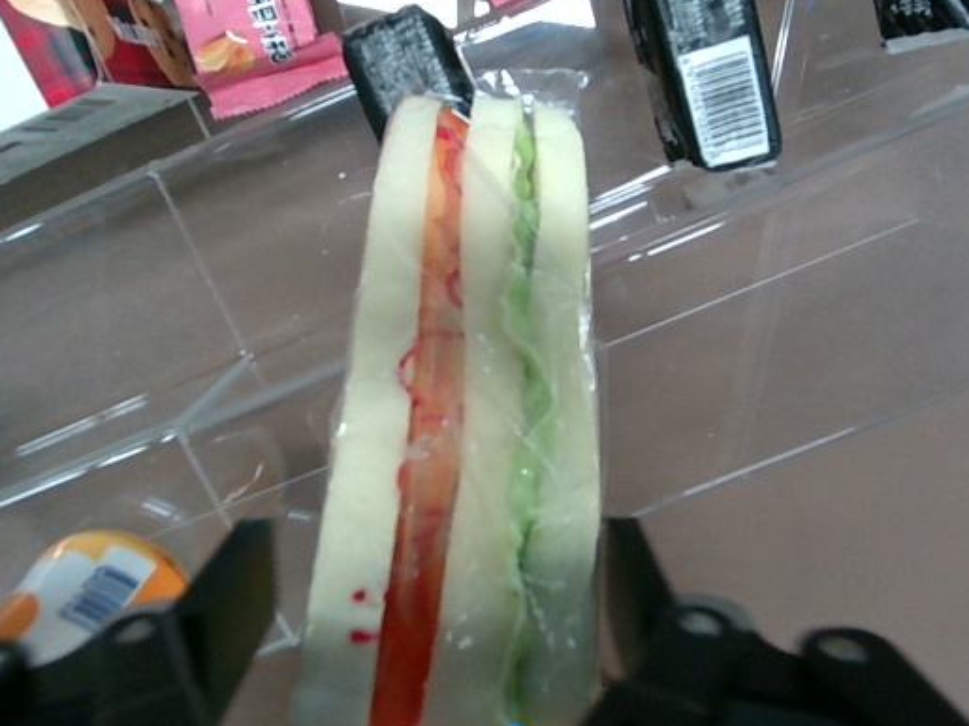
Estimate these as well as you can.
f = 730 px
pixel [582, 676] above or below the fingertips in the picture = below
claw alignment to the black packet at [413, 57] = left by 0.4 inches; up by 4.3 inches
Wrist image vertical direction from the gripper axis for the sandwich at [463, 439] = up
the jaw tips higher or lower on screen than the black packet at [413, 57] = lower
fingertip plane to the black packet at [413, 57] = 2.1 inches
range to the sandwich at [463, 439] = 5.2 inches
